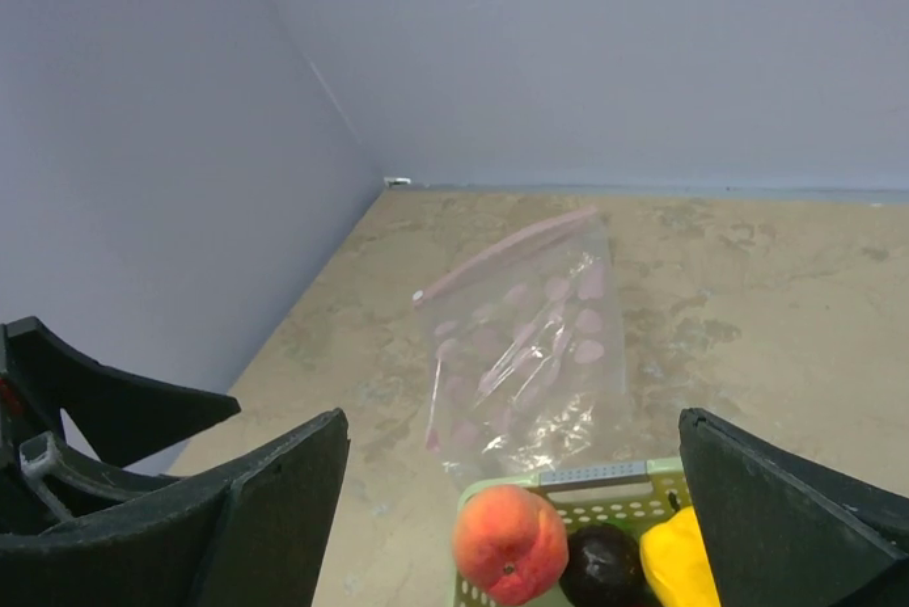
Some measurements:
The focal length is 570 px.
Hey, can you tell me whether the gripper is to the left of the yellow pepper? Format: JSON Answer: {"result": true}
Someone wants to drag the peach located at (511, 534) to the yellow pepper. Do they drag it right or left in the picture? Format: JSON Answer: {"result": "right"}
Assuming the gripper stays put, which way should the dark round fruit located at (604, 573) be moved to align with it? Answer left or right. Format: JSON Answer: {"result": "left"}
